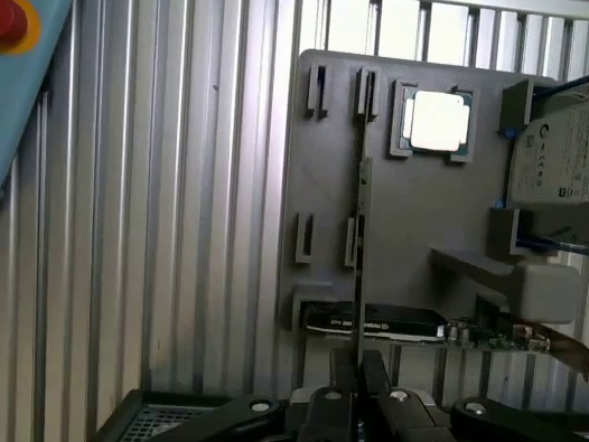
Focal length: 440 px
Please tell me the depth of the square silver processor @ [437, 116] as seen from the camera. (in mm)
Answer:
Maybe 327 millimetres.
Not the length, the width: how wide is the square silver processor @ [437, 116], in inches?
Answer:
It measures about 2.0 inches.
